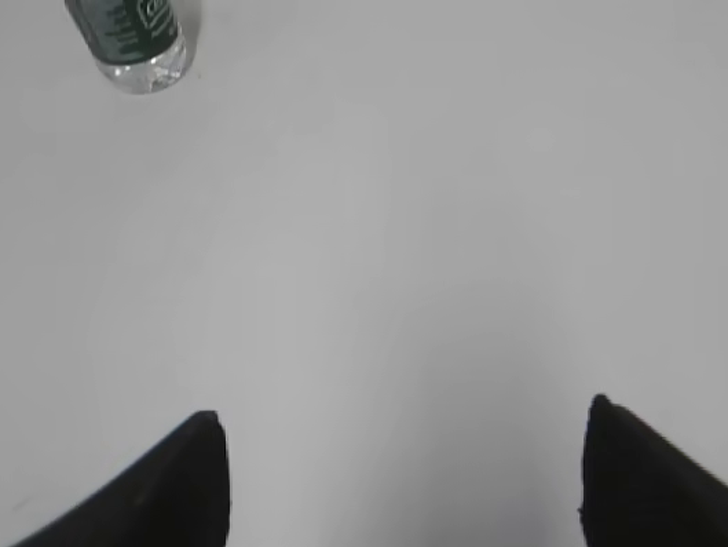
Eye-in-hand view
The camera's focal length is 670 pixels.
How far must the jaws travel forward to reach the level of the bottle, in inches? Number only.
14.2
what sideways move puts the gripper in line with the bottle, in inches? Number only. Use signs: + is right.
-6.4
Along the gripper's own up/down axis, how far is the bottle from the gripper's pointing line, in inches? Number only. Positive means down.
-1.9
